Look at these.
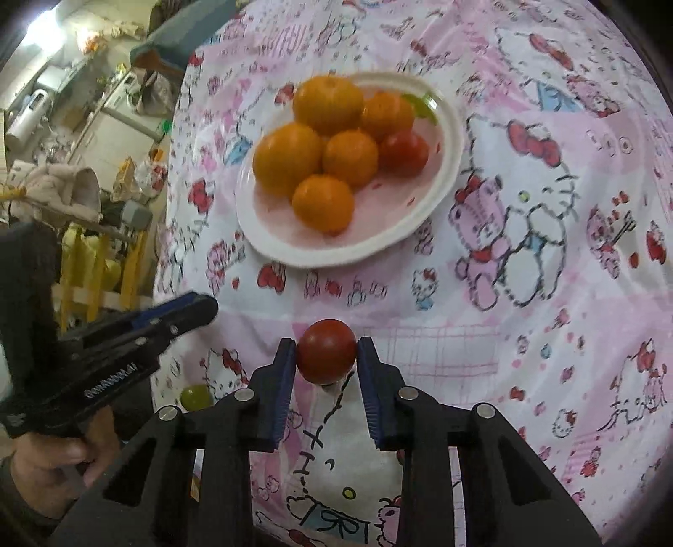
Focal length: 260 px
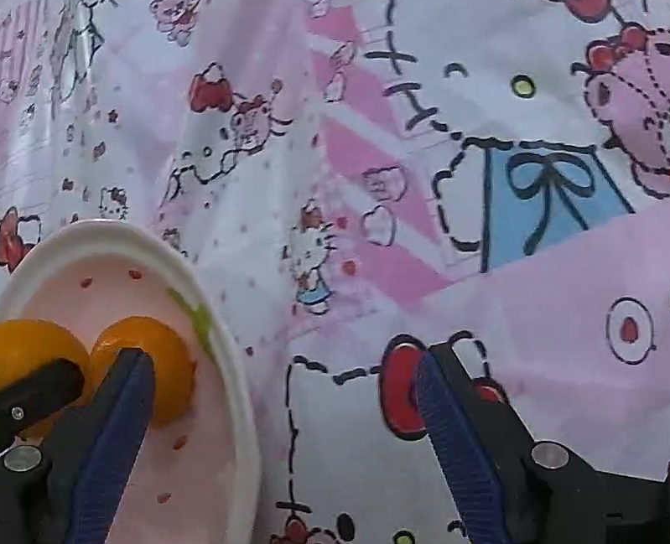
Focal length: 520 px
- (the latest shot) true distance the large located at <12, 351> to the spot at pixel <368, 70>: 0.173 m
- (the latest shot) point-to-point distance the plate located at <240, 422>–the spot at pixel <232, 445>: 0.023 m
